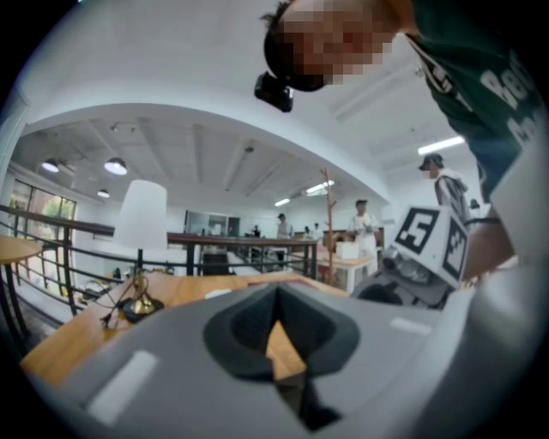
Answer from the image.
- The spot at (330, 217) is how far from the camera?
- approximately 116 centimeters
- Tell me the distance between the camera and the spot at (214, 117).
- approximately 105 centimeters
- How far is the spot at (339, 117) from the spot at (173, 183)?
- approximately 717 centimeters
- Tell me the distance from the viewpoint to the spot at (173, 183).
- approximately 531 centimeters
